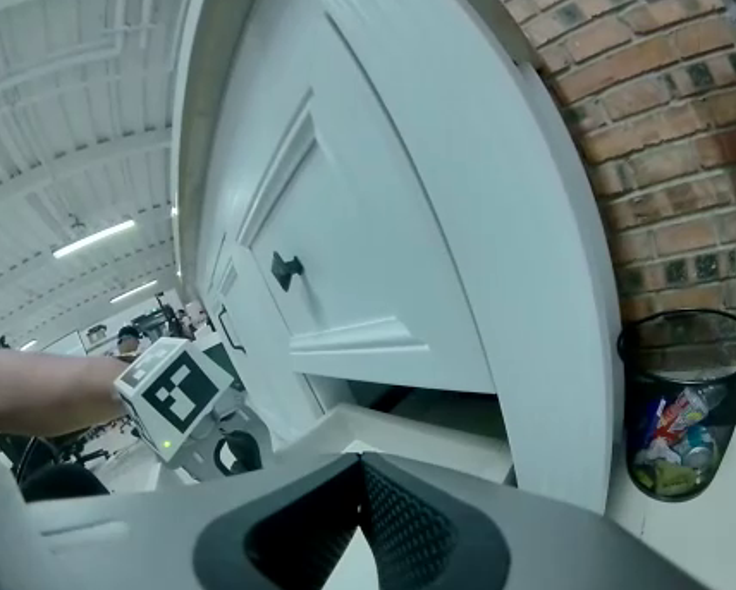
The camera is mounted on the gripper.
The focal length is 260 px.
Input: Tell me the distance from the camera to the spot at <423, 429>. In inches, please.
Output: Close to 9 in.
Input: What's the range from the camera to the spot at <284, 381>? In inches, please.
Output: I'd estimate 16 in.
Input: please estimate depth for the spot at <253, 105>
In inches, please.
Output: Around 7 in.
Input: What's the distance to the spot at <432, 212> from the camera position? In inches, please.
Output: That's 4 in.
